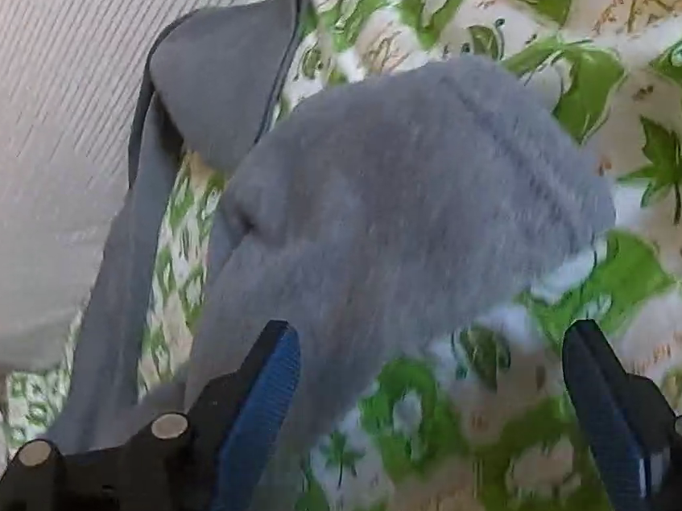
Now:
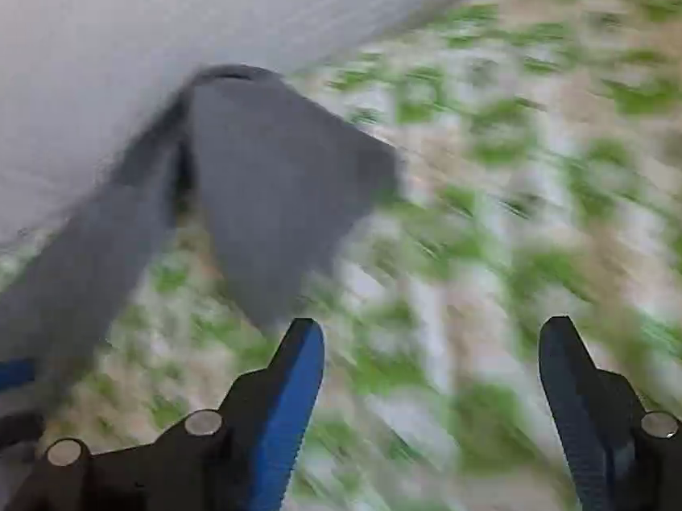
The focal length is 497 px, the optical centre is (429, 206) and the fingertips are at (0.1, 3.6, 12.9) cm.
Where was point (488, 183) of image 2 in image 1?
out of view
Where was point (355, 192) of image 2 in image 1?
[280, 34]
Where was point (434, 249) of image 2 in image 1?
[342, 27]
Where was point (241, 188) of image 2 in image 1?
[199, 86]
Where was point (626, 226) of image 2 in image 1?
out of view
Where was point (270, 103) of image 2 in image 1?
[207, 23]
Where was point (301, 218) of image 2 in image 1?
[248, 72]
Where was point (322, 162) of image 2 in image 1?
[254, 32]
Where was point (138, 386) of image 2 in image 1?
[175, 311]
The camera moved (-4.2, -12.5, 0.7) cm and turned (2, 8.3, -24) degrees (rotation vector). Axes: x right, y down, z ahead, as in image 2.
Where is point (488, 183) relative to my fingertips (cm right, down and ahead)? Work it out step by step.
Match in image 1: out of view, so can't triangulate
Depth ≈ 24.8 cm
Right of the camera = (x - centre x) * depth / focal length = (488 - 429) * 24.8 / 497 = 2.9 cm
Down from the camera = (y - centre y) * depth / focal length = (183 - 206) * 24.8 / 497 = -1.1 cm
From the fingertips = (right, down, depth) - fingertips = (2.9, -1.1, 24.8) - (0.1, 3.6, 12.9) = (2.8, -4.7, 11.9) cm
If I closed now, would that point be between the fingertips? no
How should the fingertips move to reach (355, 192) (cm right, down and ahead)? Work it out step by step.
Match in image 1: (280, 34)
Lens distortion: too large to triangulate
Depth ≈ 27.1 cm
Right of the camera = (x - centre x) * depth / focal length = (355 - 429) * 27.1 / 497 = -4.0 cm
Down from the camera = (y - centre y) * depth / focal length = (192 - 206) * 27.1 / 497 = -0.8 cm
From the fingertips = (right, down, depth) - fingertips = (-4.0, -0.8, 27.1) - (0.1, 3.6, 12.9) = (-4.1, -4.4, 14.2) cm
If I closed now, would that point be between the fingertips? no
